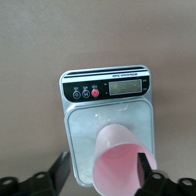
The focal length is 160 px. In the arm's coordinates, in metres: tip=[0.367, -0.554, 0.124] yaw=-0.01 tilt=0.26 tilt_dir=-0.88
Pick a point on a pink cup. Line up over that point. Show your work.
Pink cup: at (119, 157)
Where the gripper would land: (101, 150)
Gap right in the image: about 0.033 m
Gap up in the image: about -0.061 m
Image right, in the arm's axes = (cos(yaw), sin(yaw)) = (cos(-0.01), sin(-0.01)) = (1.000, -0.010)
Image up, in the arm's axes = (-sin(yaw), cos(yaw)) = (0.010, 1.000)
Move = gap right * image right + gap up * image up = 0.033 * (1.000, -0.010) + (-0.061) * (0.010, 1.000) = (0.032, -0.061) m
Target = tip + move = (0.367, -0.554) + (0.032, -0.061) = (0.399, -0.615) m
Length of the move = sqrt(0.032^2 + (-0.061)^2) = 0.069 m
Already lined up (within 0.02 m)? 0.069 >= 0.02, so no
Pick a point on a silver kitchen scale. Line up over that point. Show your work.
Silver kitchen scale: at (104, 87)
Where the gripper would land: (101, 150)
Gap right in the image: about 0.015 m
Gap up in the image: about 0.052 m
Image right, in the arm's axes = (cos(yaw), sin(yaw)) = (cos(-0.01), sin(-0.01)) = (1.000, -0.010)
Image up, in the arm's axes = (-sin(yaw), cos(yaw)) = (0.010, 1.000)
Move = gap right * image right + gap up * image up = 0.015 * (1.000, -0.010) + 0.052 * (0.010, 1.000) = (0.016, 0.052) m
Target = tip + move = (0.367, -0.554) + (0.016, 0.052) = (0.383, -0.502) m
Length of the move = sqrt(0.016^2 + 0.052^2) = 0.054 m
Already lined up (within 0.02 m)? 0.054 >= 0.02, so no
